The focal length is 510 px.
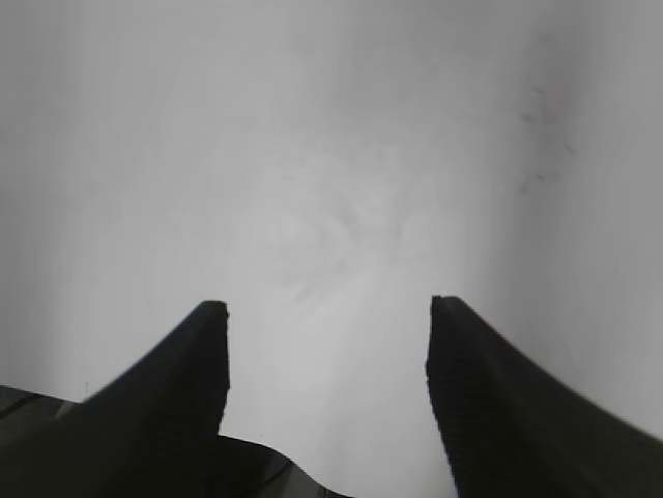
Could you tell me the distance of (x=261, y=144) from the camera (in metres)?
0.30

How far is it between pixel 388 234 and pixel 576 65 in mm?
134

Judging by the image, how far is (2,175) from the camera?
0.34 metres

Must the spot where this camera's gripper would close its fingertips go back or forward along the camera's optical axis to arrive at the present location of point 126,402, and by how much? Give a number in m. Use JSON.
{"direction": "back", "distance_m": 0.044}

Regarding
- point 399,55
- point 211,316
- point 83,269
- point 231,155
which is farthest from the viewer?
point 83,269

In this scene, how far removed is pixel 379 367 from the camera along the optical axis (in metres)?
0.33

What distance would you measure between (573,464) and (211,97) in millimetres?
282

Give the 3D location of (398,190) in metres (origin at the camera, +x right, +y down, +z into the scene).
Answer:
(0.038, -0.023, 0.298)

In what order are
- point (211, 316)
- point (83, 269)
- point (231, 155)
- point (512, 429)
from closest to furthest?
point (512, 429) < point (211, 316) < point (231, 155) < point (83, 269)

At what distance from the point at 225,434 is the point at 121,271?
135mm

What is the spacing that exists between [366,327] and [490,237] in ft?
0.31

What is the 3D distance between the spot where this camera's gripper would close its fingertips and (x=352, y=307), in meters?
0.20

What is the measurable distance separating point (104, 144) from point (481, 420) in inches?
11.83

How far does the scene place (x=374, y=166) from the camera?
297 millimetres

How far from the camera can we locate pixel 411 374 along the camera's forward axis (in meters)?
0.33

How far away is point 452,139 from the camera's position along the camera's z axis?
11.26 inches

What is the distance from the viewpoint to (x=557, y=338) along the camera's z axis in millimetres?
305

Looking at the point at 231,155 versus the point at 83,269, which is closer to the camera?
the point at 231,155

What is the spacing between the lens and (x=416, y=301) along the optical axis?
1.028 ft

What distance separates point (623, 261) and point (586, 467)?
26.4 centimetres

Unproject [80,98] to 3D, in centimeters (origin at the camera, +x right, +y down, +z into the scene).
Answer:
(-15.6, -8.1, 31.6)

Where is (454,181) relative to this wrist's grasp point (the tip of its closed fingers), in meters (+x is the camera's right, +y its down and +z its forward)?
(0.070, -0.054, 0.171)

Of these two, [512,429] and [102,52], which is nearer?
[512,429]

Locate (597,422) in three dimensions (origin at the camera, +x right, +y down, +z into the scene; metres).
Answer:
(0.037, 0.027, 0.072)

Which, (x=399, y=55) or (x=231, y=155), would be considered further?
(x=231, y=155)

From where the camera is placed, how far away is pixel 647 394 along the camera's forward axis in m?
0.30

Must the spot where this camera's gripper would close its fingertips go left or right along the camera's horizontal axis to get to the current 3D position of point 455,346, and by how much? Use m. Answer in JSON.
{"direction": "right", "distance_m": 0.025}
